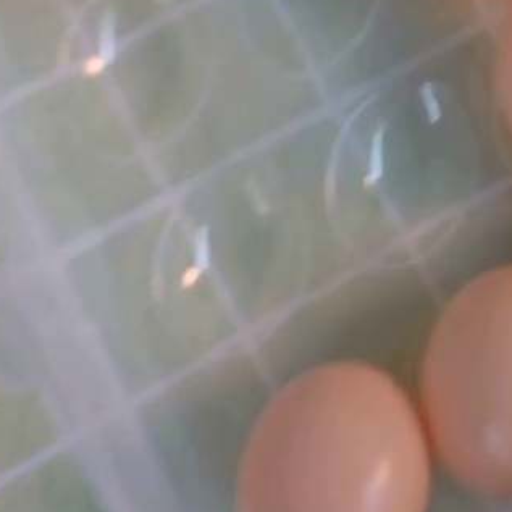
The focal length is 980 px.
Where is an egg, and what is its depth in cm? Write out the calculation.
Pixel: (336, 469)
Edges: (238, 485), (428, 485)
Size in pixels = 428 - 238 = 190 px
Actual size ≈ 4.1 cm
Depth = focal length * actual size / size in pixels = 980 * 4.1 / 190 = 21.1 cm
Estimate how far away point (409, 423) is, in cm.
21.8
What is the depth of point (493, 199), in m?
0.25
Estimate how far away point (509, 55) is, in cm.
23.5
